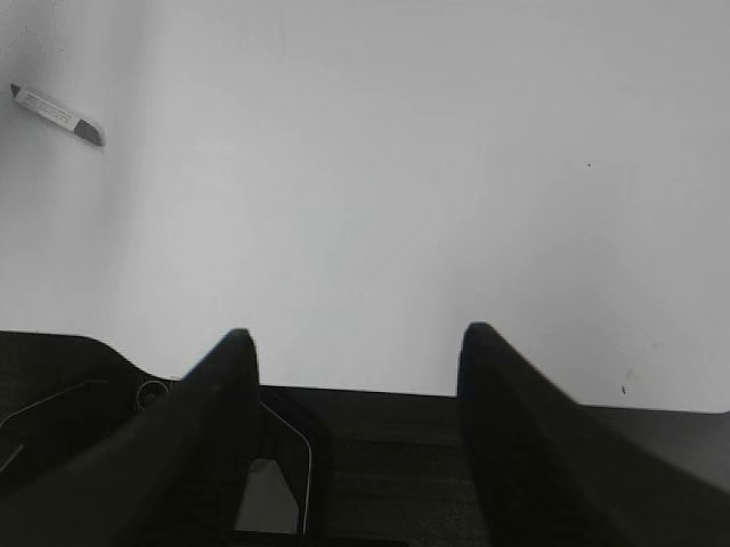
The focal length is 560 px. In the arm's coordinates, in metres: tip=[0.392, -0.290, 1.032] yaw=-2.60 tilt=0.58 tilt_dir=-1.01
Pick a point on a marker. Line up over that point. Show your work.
Marker: pixel (29, 97)
Where the gripper would land: (359, 349)
Offset right in the image ≈ -0.213 m
Offset up in the image ≈ 0.166 m
Image right, in the arm's axes = (cos(yaw), sin(yaw)) = (cos(-2.60), sin(-2.60)) = (-0.857, -0.516)
Image up, in the arm's axes = (-sin(yaw), cos(yaw)) = (0.516, -0.857)
Move = offset right * image right + offset up * image up = -0.213 * (-0.857, -0.516) + 0.166 * (0.516, -0.857) = (0.268, -0.032) m
Target = tip + move = (0.392, -0.290) + (0.268, -0.032) = (0.660, -0.322) m
Length of the move = sqrt(0.268^2 + (-0.032)^2) = 0.270 m
Lined up to begin with (within 0.02 m)? 0.270 >= 0.02, so no
